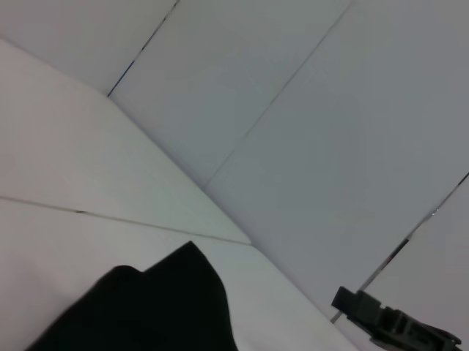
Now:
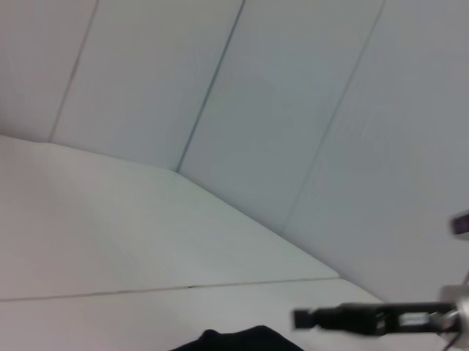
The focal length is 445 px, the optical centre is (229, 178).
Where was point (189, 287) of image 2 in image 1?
[77, 212]
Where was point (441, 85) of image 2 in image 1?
[404, 74]
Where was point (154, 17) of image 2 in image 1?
out of view
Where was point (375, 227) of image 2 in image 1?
[299, 203]
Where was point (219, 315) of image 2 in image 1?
[103, 250]
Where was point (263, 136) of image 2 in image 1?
[211, 82]
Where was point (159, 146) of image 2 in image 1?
[93, 62]
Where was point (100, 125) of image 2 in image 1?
[28, 15]
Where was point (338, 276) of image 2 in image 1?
[250, 243]
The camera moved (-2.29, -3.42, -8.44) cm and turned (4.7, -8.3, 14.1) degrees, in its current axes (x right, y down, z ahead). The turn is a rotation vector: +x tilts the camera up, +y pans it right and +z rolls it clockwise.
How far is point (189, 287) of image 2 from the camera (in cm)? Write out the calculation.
In image 1: (77, 212)
Lens distortion: small
Corrected for the turn = (77, 212) rotated by (-4.7, 8.3, -14.1) degrees = (161, 274)
Shift in x = 161 - 189 = -28 px
Pixels from centre = 161 - 229 = -68 px
Depth = (focal length · move right - pixels from centre · move ahead) / shift = (445 · (-2.29) - (-68) · (-8.44)) / (-28) = (-1019.05 - 573.92) / (-28) = -1592.97 / (-28) = 56.9 cm
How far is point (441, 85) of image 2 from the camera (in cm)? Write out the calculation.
In image 1: (404, 74)
Lens distortion: small
Corrected for the turn = (404, 74) rotated by (-4.7, 8.3, -14.1) degrees = (450, 57)
Shift in y = 57 - 85 = -28 px
Pixels from centre = 57 - 178 = -121 px
Depth = (focal length · move down - pixels from centre · move ahead) / shift = (445 · (-3.42) - (-121) · (-8.44)) / (-28) = (-1521.9 - 1021.24) / (-28) = -2543.14 / (-28) = 90.8 cm
